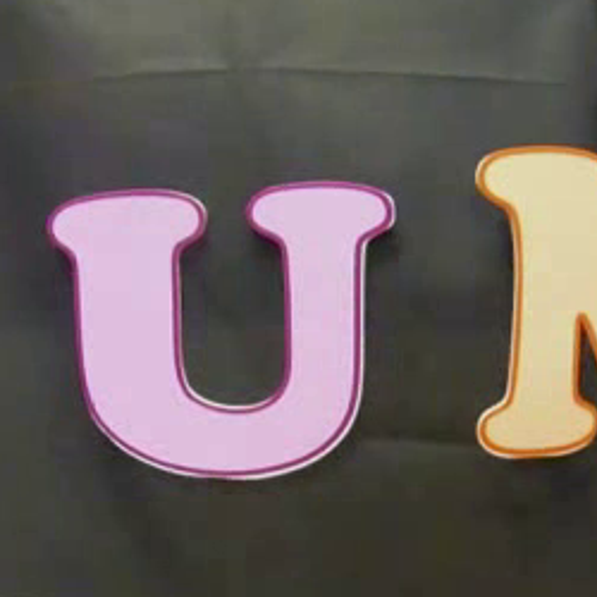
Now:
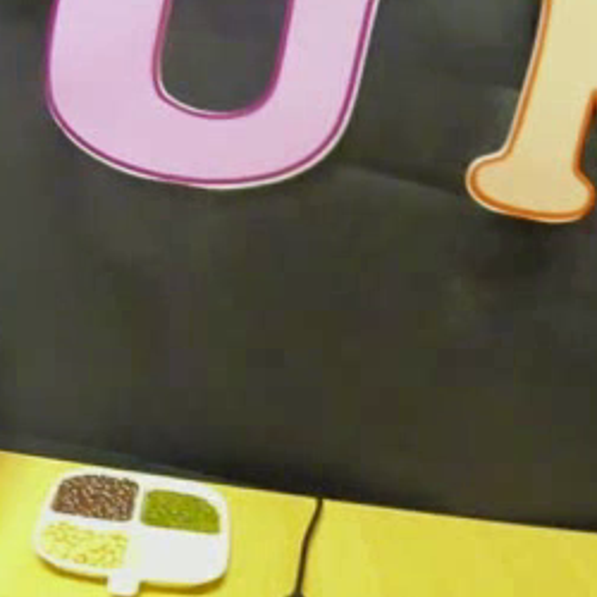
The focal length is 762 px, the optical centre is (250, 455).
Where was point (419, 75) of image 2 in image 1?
[415, 332]
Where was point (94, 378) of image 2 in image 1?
out of view
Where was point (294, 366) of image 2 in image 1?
out of view
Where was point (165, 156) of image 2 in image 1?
[204, 454]
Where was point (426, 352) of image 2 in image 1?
[473, 587]
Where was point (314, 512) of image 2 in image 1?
out of view
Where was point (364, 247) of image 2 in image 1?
[397, 504]
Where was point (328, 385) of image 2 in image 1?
out of view
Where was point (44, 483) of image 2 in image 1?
out of view
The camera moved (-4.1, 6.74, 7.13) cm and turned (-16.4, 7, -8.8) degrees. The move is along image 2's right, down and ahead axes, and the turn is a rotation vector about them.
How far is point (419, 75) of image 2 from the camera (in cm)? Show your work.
In image 1: (415, 332)
Lens distortion: too large to triangulate
Depth by eye ~ 54.4 cm
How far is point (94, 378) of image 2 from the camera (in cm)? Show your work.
In image 1: out of view, so can't triangulate
Depth by eye ~ 70.2 cm
